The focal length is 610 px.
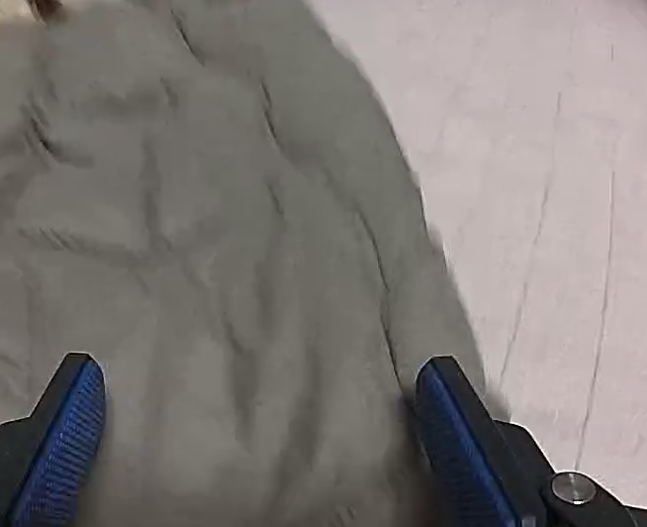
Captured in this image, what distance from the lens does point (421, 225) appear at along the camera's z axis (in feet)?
0.569

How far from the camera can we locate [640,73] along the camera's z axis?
0.354 m

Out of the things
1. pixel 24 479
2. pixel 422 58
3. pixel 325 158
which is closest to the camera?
pixel 24 479

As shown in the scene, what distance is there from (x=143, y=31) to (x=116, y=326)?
165mm

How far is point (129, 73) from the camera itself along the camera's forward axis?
237 mm

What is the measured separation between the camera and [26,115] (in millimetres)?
212

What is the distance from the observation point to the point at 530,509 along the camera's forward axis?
0.077 metres

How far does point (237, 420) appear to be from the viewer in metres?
0.134

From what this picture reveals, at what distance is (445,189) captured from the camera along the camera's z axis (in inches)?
11.82

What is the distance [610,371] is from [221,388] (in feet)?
0.494

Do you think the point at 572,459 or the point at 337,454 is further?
the point at 572,459

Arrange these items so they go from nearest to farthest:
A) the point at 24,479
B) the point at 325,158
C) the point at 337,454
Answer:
the point at 24,479 < the point at 337,454 < the point at 325,158

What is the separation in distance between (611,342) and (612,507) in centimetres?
16.3

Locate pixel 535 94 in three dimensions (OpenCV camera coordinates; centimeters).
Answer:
(13.3, -10.1, 35.0)

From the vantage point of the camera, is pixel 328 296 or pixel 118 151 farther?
pixel 118 151

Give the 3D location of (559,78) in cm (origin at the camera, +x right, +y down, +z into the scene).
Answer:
(15.5, -11.5, 36.1)

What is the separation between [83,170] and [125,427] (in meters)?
0.090

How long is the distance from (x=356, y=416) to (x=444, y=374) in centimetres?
2.6

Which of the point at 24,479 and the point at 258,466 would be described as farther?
the point at 258,466

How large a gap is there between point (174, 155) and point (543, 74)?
0.273 metres

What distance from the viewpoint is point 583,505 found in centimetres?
7.5

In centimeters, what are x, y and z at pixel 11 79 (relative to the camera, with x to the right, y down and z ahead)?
(-14.0, -8.1, 23.9)

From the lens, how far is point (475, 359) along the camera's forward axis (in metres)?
0.145
